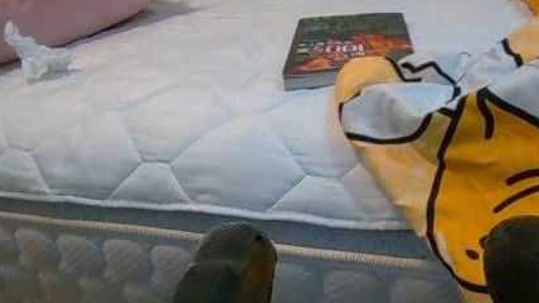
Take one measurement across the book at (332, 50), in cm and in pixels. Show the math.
Real size ~ 13.9 cm
Endpoints: (288, 54), (410, 44)
Apparent size = sqrt((410 - 288)**2 + (54 - 44)**2) = 122 px
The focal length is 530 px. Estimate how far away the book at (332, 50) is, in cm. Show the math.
Depth = focal length * real size / apparent size = 530 * 13.9 / 122 = 60.4 cm
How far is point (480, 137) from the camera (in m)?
0.39
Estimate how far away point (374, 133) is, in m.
0.45
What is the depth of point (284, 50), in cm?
65.2
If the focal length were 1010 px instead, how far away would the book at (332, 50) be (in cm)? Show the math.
Depth = focal length * real size / apparent size = 1010 * 13.9 / 122 = 115.1 cm
